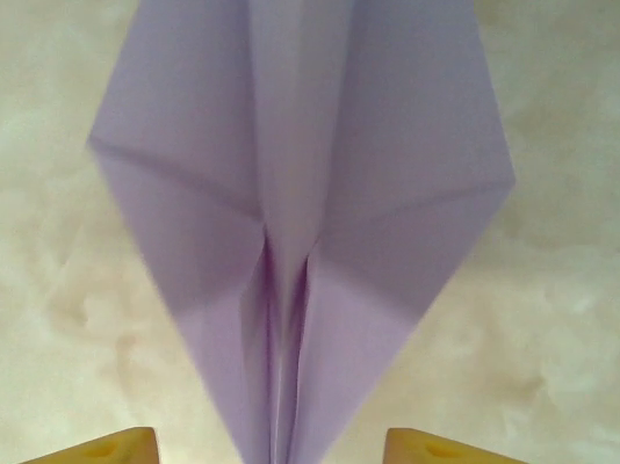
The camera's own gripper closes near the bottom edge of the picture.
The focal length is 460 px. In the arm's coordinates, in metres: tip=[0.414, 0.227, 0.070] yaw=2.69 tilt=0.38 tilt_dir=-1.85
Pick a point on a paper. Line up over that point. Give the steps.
Paper: at (301, 149)
Going straight down, the gripper lands at: (283, 370)
Gap right in the image ≈ 0.006 m
Gap up in the image ≈ 0.071 m
Image right, in the arm's axes = (cos(yaw), sin(yaw)) = (cos(2.69), sin(2.69)) = (-0.900, 0.436)
Image up, in the arm's axes = (-sin(yaw), cos(yaw)) = (-0.436, -0.900)
Move = gap right · image right + gap up · image up = 0.006 · (-0.900, 0.436) + 0.071 · (-0.436, -0.900) = (-0.036, -0.061) m
New position = tip + move = (0.414, 0.227) + (-0.036, -0.061) = (0.378, 0.166) m
Distance to move = √((-0.036)² + (-0.061)²) = 0.071 m
Lined up to begin with (within 0.02 m)? 0.071 ≥ 0.02, so no
